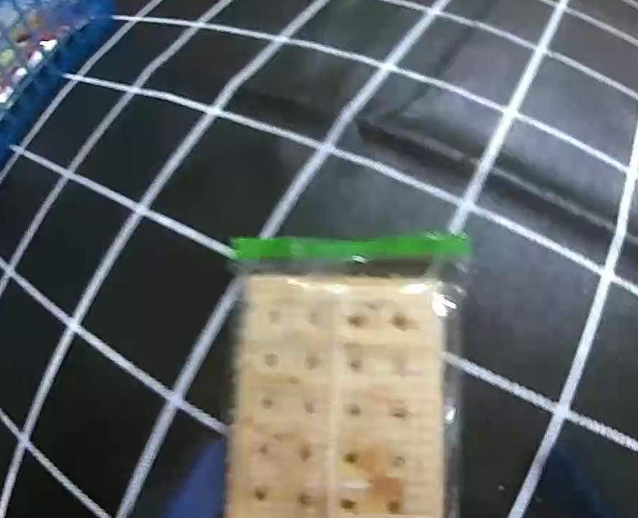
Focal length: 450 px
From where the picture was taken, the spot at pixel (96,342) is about 132 millimeters away.
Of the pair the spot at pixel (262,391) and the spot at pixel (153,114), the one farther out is the spot at pixel (153,114).
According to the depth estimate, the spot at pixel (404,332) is 106 millimeters from the camera.
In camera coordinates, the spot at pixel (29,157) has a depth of 175 millimeters.
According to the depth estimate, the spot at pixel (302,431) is 100 millimeters from the camera.
